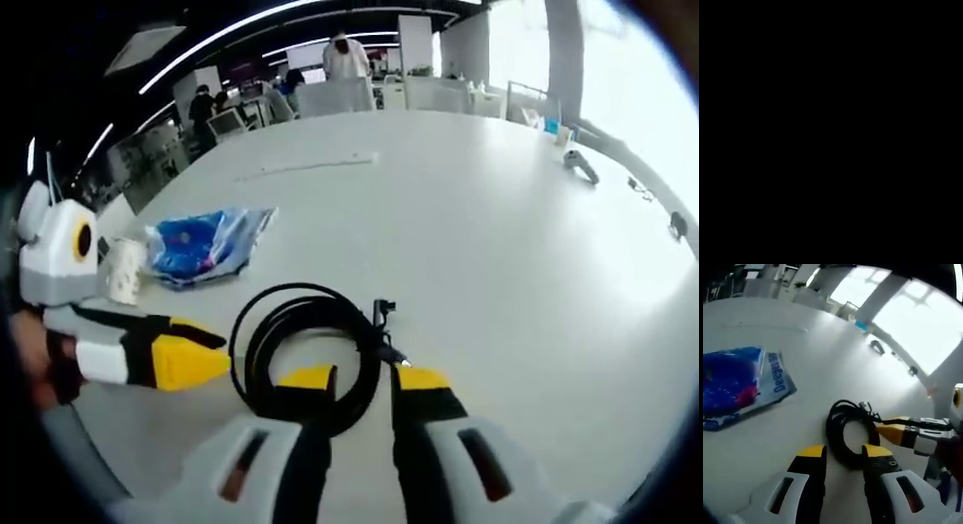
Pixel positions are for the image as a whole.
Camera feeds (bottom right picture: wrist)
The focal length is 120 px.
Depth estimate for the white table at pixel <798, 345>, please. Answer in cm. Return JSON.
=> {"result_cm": 26.8}
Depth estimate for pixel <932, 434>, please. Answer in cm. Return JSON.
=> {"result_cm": 9.8}
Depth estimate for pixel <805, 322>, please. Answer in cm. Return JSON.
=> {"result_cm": 40.5}
